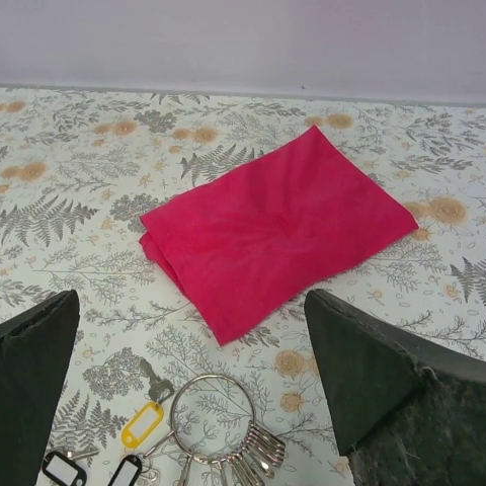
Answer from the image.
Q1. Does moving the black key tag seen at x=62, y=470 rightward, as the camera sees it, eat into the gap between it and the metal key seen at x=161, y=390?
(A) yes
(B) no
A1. (A)

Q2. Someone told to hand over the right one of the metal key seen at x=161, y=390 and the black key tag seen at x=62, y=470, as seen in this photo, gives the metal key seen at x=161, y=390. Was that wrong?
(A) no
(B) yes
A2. (A)

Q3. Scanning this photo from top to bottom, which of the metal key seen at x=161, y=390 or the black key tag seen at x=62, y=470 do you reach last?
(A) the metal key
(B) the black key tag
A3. (B)

